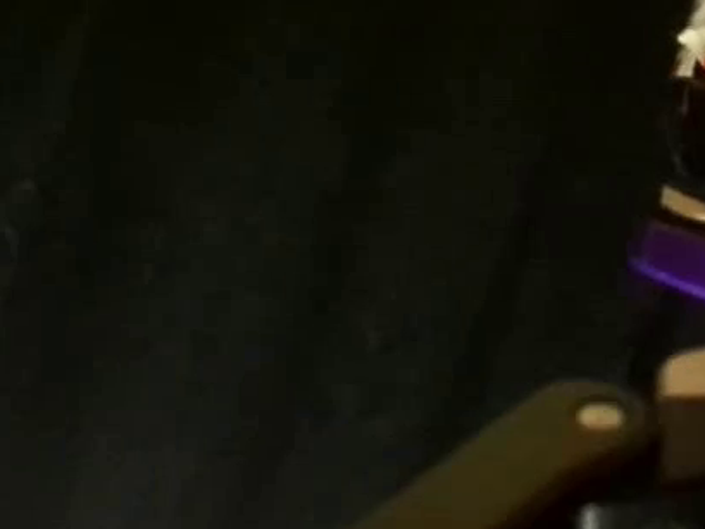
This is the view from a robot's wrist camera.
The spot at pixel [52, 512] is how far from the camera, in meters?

0.882 meters.

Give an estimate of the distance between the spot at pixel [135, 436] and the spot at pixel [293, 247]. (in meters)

0.159 meters.

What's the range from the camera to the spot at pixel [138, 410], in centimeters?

85.9 centimeters.

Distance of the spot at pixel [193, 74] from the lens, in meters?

0.828 meters.

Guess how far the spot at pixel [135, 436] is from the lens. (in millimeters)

862 millimeters.

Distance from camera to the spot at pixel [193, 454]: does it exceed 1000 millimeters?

No.

